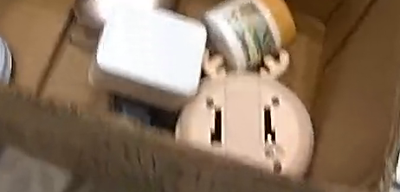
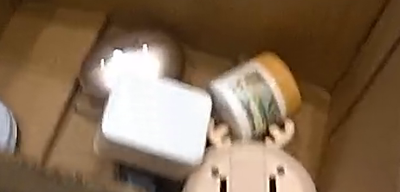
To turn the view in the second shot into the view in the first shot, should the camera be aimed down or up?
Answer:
Down.
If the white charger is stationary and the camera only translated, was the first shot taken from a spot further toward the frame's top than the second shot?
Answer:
No.
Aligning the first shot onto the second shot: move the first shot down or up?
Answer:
Down.
